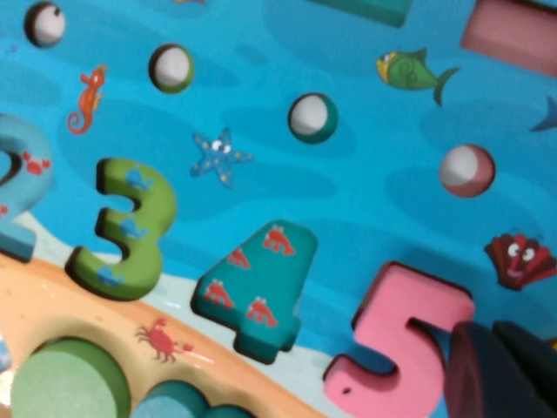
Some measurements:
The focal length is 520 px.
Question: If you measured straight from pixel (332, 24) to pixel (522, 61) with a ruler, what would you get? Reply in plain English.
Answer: Measured in 3D, the distance from pixel (332, 24) to pixel (522, 61) is 4.4 cm.

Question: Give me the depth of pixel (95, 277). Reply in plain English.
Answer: Along the camera's viewing axis, pixel (95, 277) is 14.8 cm out.

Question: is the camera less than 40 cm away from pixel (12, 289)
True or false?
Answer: true

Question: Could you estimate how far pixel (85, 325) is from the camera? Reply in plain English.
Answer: The estimated depth of pixel (85, 325) from the camera is 15.0 cm.

